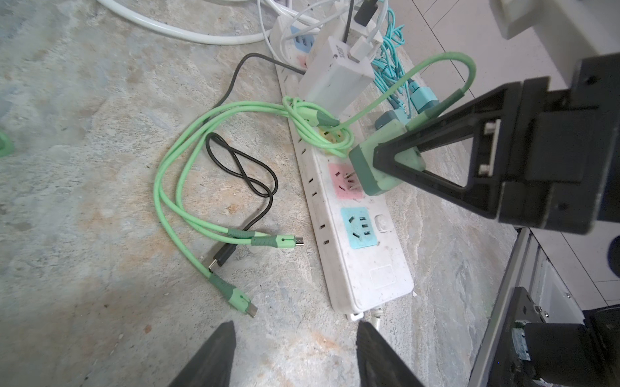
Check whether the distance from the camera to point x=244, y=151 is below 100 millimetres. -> no
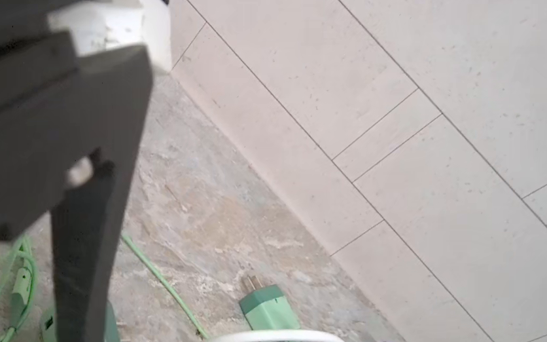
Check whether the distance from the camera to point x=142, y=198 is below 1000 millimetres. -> yes
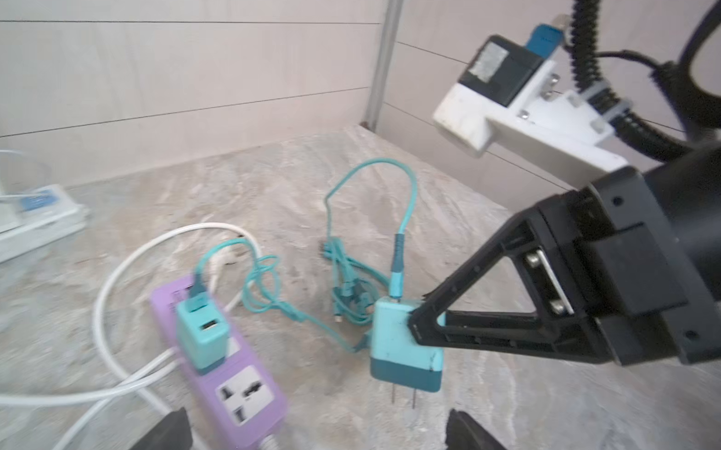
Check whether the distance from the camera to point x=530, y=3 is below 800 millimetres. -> yes
